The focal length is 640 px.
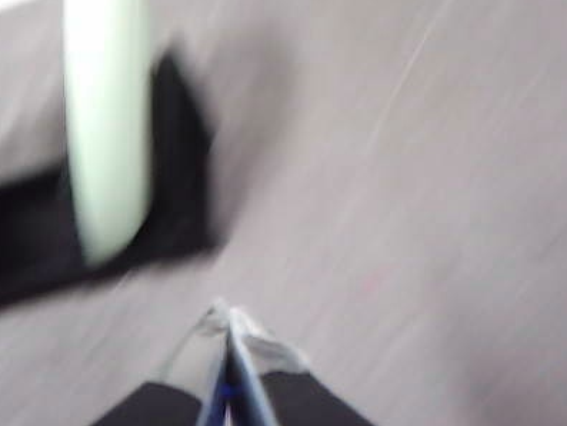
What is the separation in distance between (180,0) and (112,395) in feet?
1.363

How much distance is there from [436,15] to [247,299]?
265 mm

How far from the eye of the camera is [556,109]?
38.9 centimetres

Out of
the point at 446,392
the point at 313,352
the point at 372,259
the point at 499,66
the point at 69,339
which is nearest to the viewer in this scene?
the point at 446,392

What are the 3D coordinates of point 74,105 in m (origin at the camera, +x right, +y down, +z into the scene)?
(-0.091, -0.047, 0.273)

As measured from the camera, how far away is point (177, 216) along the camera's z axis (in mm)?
365

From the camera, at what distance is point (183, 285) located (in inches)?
15.06

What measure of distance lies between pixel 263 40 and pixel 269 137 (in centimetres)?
12.5

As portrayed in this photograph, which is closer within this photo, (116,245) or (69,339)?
(116,245)

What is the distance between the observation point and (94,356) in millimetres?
365

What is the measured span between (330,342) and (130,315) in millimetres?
124

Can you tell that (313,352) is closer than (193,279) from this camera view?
Yes

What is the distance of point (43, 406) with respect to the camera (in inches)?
13.85

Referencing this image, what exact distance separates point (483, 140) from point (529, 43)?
0.301 feet

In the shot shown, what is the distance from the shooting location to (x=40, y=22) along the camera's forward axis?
2.243 ft

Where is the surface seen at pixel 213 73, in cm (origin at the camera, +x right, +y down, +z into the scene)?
(-5.7, -11.5, 52.3)

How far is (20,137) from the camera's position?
0.549 meters

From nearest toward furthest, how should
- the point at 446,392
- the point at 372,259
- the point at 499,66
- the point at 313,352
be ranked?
1. the point at 446,392
2. the point at 313,352
3. the point at 372,259
4. the point at 499,66

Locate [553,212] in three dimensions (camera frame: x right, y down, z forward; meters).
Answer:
(0.137, -0.001, 0.342)

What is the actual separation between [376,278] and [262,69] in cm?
22.8

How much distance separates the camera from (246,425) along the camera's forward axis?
10.5 cm

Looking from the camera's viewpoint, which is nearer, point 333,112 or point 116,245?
point 116,245

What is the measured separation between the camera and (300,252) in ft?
1.225
